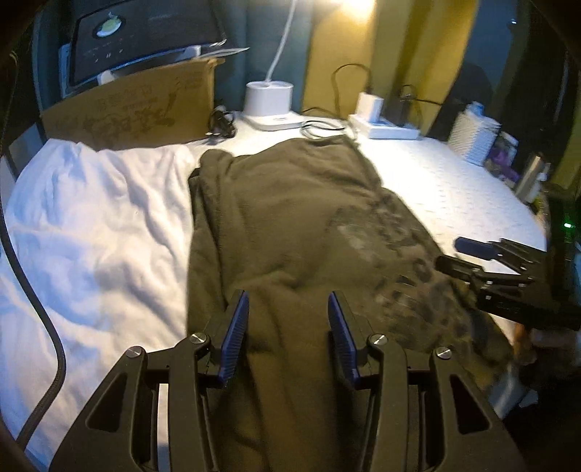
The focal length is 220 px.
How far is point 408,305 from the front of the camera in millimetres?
140

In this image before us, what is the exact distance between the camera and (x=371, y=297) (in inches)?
5.73

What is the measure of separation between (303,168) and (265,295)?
0.16m

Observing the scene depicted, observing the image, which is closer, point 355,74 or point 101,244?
point 101,244

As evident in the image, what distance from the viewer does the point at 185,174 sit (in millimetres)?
201

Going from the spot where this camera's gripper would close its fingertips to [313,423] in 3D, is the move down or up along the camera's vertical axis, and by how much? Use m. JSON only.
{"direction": "down", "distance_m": 0.066}

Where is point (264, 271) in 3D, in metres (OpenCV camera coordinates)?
(-0.017, 0.022, 0.158)

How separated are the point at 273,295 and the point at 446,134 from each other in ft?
2.18

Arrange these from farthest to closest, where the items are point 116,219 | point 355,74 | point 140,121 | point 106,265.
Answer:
1. point 355,74
2. point 140,121
3. point 116,219
4. point 106,265

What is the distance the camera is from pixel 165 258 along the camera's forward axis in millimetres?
150

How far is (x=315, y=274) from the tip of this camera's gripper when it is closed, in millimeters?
36

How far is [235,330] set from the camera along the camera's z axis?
90mm

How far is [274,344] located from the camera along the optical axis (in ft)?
0.40

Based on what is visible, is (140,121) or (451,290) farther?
(140,121)

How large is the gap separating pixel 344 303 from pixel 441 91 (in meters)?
0.57

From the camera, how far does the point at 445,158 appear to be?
0.41 meters

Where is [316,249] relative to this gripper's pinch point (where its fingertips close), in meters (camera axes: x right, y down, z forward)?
(0.022, -0.028, 0.042)

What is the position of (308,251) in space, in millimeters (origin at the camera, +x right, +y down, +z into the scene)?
(15, 8, 171)

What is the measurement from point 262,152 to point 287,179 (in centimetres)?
5.9

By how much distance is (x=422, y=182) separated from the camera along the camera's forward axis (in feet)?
1.04

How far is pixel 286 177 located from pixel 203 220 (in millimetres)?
99

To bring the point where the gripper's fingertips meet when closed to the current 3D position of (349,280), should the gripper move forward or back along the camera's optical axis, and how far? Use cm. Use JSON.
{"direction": "forward", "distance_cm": 2.5}

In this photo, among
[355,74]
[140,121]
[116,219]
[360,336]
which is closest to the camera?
[360,336]

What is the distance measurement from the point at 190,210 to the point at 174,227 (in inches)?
0.90

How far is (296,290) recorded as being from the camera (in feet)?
0.49

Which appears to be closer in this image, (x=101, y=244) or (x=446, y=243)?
(x=101, y=244)

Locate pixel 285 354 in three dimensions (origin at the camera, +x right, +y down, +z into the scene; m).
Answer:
(-0.002, 0.066, 0.118)
